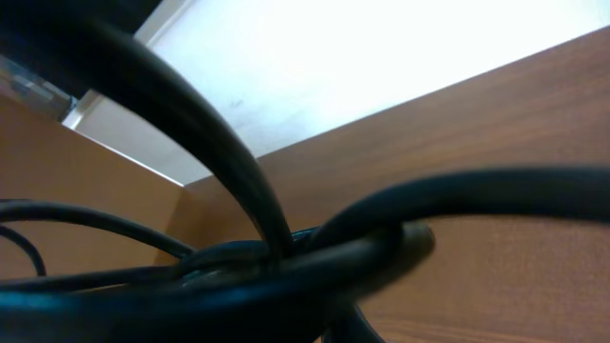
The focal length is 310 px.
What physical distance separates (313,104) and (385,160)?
0.19 meters

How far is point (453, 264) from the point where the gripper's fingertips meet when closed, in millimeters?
367

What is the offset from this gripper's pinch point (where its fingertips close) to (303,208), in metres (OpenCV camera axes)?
(0.002, 0.042, 0.535)

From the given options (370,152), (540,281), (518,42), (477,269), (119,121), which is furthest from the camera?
(119,121)

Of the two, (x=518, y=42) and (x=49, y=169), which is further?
(x=49, y=169)

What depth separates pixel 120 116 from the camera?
792 mm

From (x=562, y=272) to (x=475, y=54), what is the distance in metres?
0.33

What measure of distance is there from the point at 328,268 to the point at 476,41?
516 mm

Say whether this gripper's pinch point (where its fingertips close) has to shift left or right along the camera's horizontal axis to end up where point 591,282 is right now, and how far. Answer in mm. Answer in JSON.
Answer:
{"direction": "right", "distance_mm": 286}

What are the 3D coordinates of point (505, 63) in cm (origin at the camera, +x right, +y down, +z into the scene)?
(31.9, -16.8, 48.2)

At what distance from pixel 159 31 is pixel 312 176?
394 millimetres

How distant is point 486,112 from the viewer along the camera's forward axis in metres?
0.47

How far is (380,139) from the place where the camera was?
0.58m

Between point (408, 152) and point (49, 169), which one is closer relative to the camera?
point (408, 152)

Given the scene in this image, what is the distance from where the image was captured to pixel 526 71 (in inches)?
17.88

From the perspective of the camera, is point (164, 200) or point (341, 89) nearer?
point (341, 89)

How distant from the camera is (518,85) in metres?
0.45

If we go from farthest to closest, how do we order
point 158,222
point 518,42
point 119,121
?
1. point 158,222
2. point 119,121
3. point 518,42

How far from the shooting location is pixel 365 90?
582 mm

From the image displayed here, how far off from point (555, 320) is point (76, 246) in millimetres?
995

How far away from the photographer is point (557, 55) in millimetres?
436

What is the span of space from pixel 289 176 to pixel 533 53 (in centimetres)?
49.0

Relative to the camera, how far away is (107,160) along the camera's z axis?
3.050 ft

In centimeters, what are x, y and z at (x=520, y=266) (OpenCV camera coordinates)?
(24.7, 10.9, 34.6)

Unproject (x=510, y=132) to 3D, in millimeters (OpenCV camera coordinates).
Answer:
(289, -52, 426)

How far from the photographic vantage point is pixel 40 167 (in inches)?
31.46

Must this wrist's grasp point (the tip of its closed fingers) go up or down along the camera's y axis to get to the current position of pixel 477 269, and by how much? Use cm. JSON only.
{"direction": "down", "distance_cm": 8.5}
